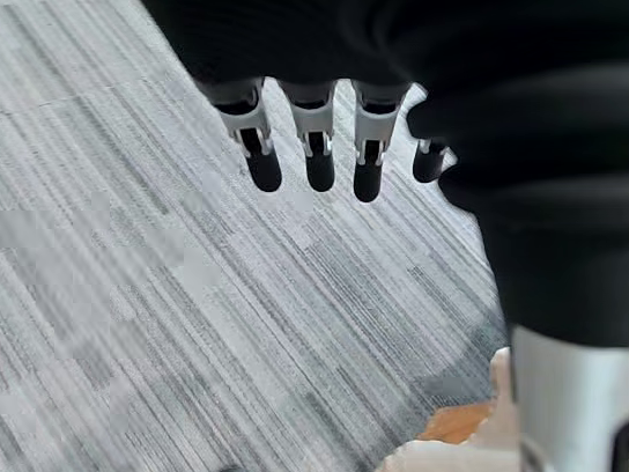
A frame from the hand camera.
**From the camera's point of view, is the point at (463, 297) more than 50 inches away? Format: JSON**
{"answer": false}

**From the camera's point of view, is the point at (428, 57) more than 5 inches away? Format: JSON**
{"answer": false}

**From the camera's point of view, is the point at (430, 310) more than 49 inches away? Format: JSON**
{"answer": false}

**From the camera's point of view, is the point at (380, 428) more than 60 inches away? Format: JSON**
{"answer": false}

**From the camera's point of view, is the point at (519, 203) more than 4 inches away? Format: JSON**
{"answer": false}

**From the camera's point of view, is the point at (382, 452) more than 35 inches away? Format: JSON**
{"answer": false}

